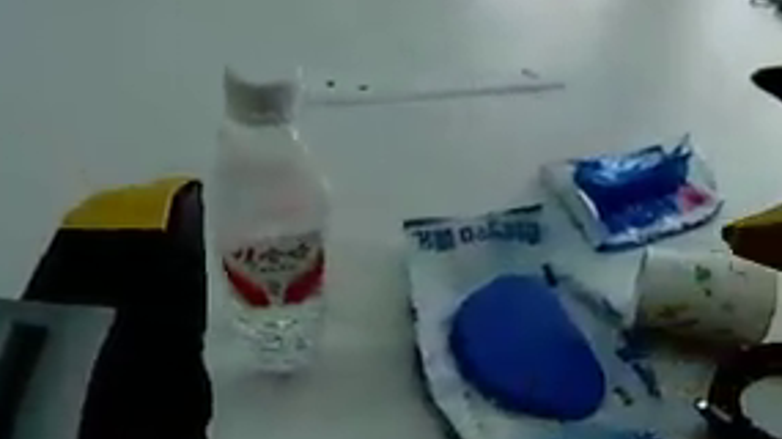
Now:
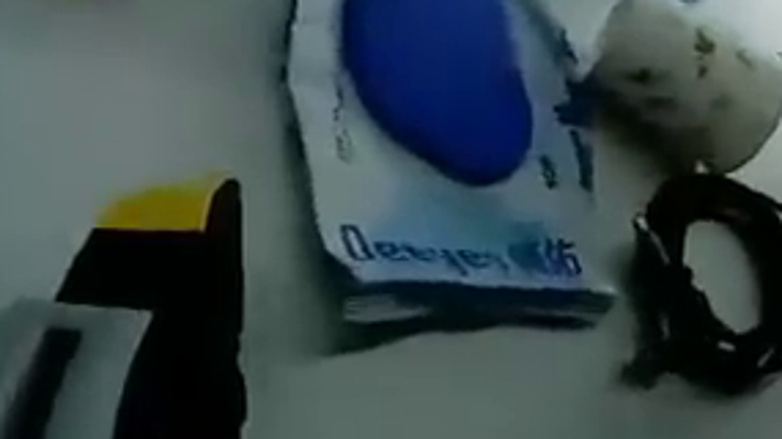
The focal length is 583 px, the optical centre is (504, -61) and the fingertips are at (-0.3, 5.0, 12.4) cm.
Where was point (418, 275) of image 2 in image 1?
out of view
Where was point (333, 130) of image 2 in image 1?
[472, 419]
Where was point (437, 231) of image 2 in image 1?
out of view
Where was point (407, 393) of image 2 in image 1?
out of view
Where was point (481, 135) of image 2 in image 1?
[571, 388]
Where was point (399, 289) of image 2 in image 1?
out of view
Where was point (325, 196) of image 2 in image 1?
out of view
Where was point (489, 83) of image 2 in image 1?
[565, 353]
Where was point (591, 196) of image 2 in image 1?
[660, 399]
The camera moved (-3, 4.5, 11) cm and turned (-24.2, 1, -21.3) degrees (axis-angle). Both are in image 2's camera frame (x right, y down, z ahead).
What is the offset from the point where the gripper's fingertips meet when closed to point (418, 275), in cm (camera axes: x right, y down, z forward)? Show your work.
Match in image 1: out of view, so can't triangulate
Depth by eye ≈ 13.6 cm
Right of the camera ≈ -2.3 cm
Down from the camera ≈ 9.0 cm
From the fingertips = (right, down, depth) − fingertips = (-2.3, 9.0, 13.6) − (-0.3, 5.0, 12.4) = (-2.0, 4.0, 1.2) cm
Would the fingertips close on that exact spot? no
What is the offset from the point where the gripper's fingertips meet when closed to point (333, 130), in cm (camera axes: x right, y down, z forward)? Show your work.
Match in image 1: (472, 419)
Lens distortion: too large to triangulate
Depth by eye ≈ 17.4 cm
Right of the camera ≈ -5.5 cm
Down from the camera ≈ 6.1 cm
From the fingertips = (right, down, depth) − fingertips = (-5.5, 6.1, 17.4) − (-0.3, 5.0, 12.4) = (-5.2, 1.1, 5.0) cm
Would the fingertips close on that exact spot? no
